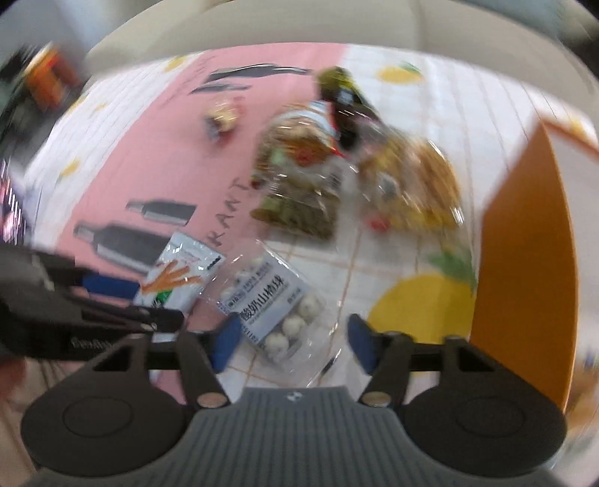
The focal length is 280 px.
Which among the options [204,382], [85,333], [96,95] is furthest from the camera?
[96,95]

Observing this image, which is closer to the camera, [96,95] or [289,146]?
[289,146]

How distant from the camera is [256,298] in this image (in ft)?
0.610

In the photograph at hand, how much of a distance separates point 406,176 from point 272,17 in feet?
1.897

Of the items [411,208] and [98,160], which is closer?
[411,208]

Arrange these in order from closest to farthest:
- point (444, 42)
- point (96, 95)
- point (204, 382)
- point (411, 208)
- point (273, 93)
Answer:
point (204, 382) < point (411, 208) < point (273, 93) < point (444, 42) < point (96, 95)

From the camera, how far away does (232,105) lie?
0.893ft

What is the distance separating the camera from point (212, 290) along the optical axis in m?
0.213

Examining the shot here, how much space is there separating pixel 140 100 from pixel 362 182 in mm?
429

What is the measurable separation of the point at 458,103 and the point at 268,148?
0.844 feet

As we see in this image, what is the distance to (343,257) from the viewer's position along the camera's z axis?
0.211m

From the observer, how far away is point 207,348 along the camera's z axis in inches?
3.68

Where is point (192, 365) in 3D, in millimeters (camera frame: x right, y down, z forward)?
(-29, 32, 72)

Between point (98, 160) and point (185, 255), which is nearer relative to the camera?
point (185, 255)

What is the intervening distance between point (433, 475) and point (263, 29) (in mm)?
660

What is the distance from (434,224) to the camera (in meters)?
0.185

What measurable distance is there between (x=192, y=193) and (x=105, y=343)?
0.619 feet

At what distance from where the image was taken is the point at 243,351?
0.188 metres

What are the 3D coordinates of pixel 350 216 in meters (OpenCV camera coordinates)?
(0.045, -0.029, 0.224)

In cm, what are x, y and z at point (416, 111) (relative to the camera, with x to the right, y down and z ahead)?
(14.0, -16.3, 27.3)

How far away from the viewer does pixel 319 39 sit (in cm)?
40.0

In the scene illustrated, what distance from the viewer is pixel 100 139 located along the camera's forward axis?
0.358m

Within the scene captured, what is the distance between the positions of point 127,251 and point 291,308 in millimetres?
179
